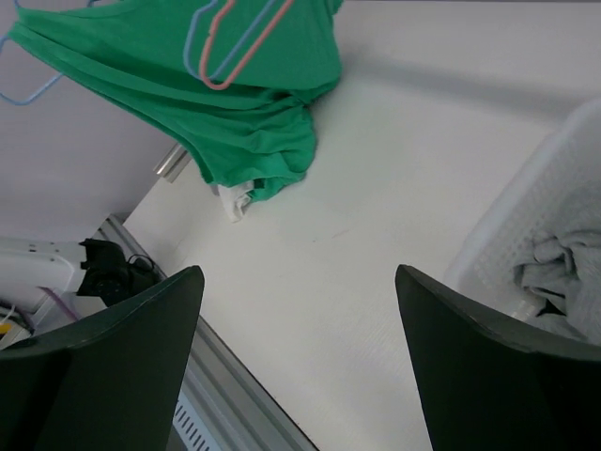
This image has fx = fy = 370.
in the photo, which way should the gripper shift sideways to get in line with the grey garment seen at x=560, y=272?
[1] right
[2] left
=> [1] right
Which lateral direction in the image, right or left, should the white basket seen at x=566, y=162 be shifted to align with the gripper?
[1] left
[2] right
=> [1] left
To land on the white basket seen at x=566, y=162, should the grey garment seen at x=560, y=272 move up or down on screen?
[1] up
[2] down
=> [1] up
